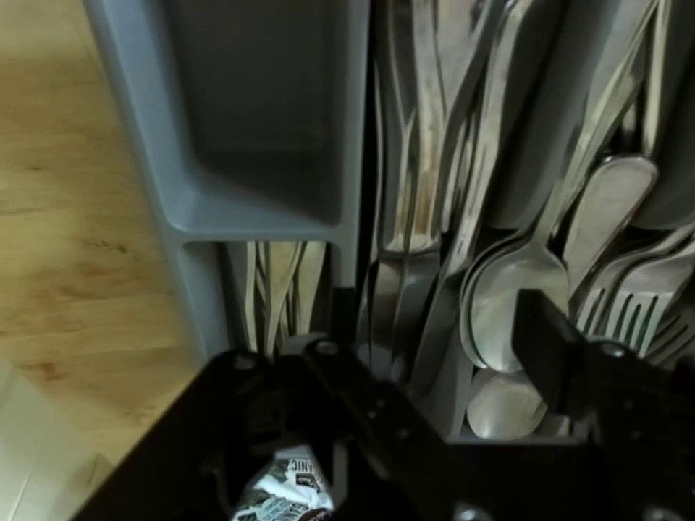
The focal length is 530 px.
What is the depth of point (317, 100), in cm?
19.4
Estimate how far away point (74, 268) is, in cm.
26.2
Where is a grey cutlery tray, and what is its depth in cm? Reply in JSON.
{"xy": [235, 73], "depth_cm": 18.7}
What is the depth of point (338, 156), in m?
0.17
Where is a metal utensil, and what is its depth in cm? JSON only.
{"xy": [621, 179], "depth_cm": 19.5}
